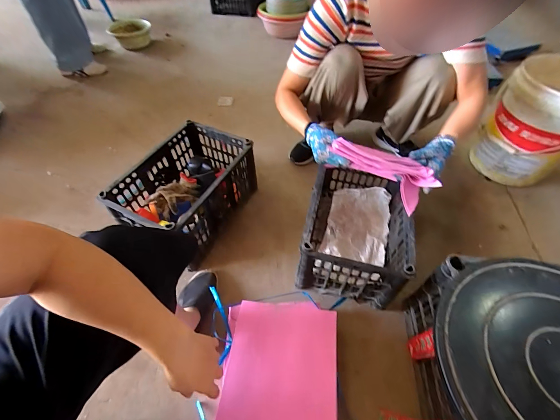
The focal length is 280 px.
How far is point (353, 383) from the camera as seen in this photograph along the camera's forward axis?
0.682 metres

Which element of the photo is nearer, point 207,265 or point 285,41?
point 207,265

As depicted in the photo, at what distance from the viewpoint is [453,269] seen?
0.568 m

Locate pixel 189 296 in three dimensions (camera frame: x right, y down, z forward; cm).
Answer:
(-24.2, 23.1, 74.7)

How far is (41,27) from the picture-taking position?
1500 millimetres

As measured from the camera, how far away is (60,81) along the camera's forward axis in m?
1.640

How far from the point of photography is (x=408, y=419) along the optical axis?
621 mm

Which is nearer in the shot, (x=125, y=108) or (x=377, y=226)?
(x=377, y=226)

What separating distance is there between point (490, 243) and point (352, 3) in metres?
0.842

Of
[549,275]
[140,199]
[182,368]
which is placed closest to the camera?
[182,368]

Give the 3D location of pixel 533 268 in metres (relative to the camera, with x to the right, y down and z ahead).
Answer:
(0.487, 0.112, 0.536)

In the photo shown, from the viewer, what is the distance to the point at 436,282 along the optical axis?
2.036 ft

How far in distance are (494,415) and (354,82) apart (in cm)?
73.6

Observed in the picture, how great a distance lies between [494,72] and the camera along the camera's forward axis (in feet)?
5.640

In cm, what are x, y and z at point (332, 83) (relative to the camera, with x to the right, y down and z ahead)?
(14.3, -34.7, 76.6)

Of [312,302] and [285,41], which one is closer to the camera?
[312,302]

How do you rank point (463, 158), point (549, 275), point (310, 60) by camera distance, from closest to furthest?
1. point (549, 275)
2. point (310, 60)
3. point (463, 158)

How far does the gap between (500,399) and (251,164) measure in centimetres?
80.0

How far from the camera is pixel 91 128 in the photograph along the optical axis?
56.75 inches

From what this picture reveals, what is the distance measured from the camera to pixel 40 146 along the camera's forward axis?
4.564 feet

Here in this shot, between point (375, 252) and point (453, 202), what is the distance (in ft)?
1.435

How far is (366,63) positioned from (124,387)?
3.554 feet

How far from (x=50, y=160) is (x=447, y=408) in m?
1.774
